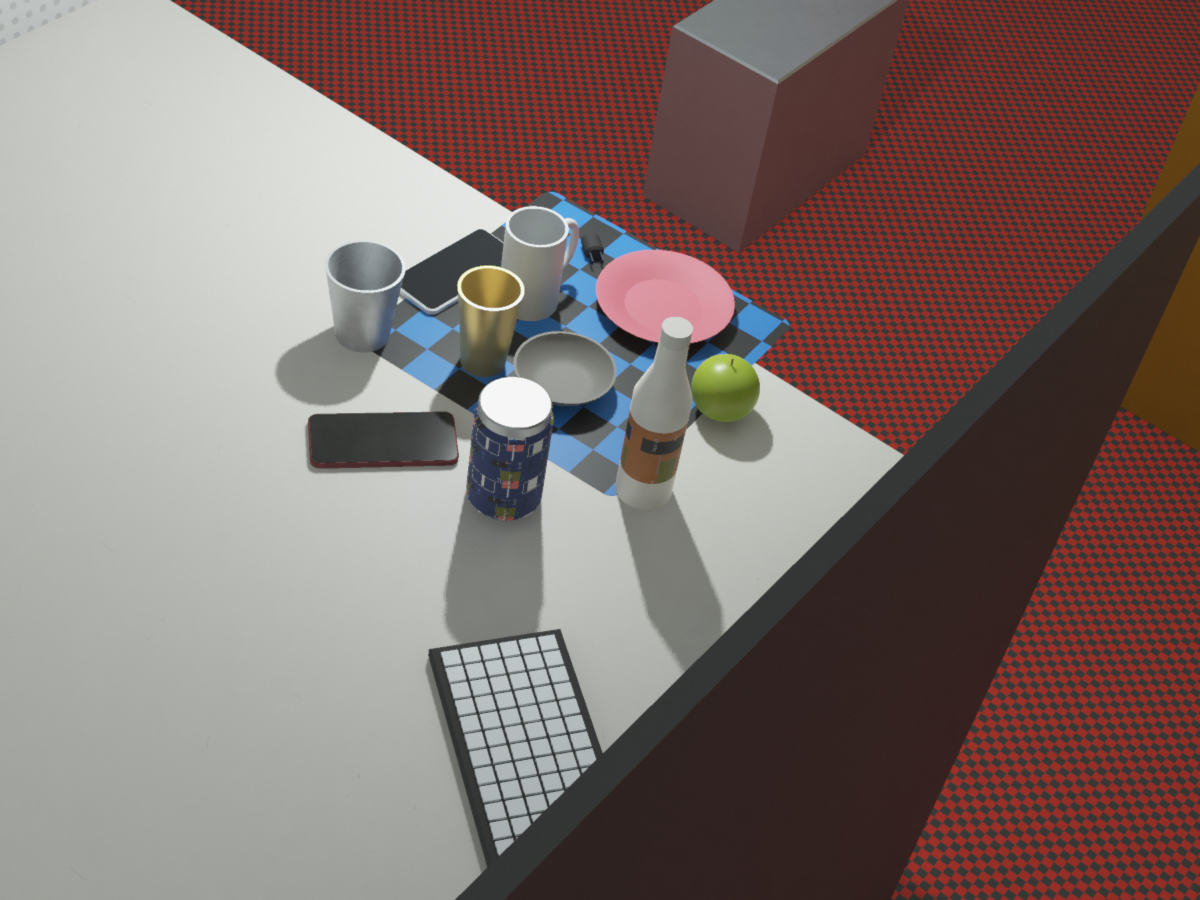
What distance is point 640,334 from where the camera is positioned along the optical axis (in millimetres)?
2071

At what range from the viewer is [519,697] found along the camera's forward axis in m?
1.708

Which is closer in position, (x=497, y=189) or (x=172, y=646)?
(x=172, y=646)

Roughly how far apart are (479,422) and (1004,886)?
1206 millimetres

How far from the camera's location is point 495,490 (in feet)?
6.038

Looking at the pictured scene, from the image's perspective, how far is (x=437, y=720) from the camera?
5.575 ft

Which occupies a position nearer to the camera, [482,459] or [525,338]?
[482,459]

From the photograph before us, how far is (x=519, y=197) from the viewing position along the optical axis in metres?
3.483

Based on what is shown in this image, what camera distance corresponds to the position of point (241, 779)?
163.0 cm

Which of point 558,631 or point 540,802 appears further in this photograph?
point 558,631

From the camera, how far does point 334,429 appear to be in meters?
1.925

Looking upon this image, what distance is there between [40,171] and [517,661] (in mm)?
893

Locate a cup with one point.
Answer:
[487,318]

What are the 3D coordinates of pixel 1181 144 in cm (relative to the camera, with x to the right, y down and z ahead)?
(92.8, -48.7, 293.4)

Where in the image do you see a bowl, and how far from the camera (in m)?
(566,367), 2.039 m

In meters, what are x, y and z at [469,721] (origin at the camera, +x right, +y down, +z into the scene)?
(-0.119, 0.248, 1.682)

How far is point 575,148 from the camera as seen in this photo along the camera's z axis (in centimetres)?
361.0

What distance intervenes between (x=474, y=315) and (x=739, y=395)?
296mm

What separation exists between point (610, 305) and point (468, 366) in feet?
0.642
